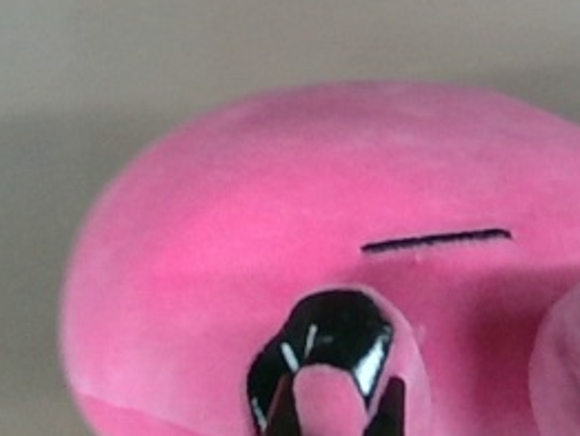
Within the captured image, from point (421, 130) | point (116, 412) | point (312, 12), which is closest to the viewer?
point (116, 412)

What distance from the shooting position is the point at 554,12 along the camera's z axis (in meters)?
0.493

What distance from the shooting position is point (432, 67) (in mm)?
497

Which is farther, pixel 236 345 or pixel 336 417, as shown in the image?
pixel 236 345

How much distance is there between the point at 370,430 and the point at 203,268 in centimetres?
6.6

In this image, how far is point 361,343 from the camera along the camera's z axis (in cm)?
15.8

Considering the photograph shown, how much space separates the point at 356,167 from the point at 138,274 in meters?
0.055

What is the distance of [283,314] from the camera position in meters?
0.192

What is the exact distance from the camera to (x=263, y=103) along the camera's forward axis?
0.730ft

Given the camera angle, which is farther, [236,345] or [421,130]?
[421,130]

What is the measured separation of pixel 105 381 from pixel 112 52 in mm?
325

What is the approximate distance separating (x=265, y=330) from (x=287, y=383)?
0.034 meters

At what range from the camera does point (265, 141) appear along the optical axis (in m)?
0.208

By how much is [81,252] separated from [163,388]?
0.038 metres

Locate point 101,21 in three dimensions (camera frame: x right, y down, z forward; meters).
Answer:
(-0.103, -0.109, 0.480)

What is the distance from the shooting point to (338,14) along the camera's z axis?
0.486 metres

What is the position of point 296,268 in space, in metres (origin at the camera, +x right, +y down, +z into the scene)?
(0.002, 0.011, 0.195)

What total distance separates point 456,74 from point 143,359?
0.354m

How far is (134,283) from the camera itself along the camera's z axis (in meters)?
0.195

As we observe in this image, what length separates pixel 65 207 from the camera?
0.505 m

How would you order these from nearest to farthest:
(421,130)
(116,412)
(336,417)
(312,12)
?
(336,417)
(116,412)
(421,130)
(312,12)

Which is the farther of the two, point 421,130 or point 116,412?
point 421,130

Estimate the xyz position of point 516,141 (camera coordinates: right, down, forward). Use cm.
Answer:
(5.8, -2.0, 21.6)
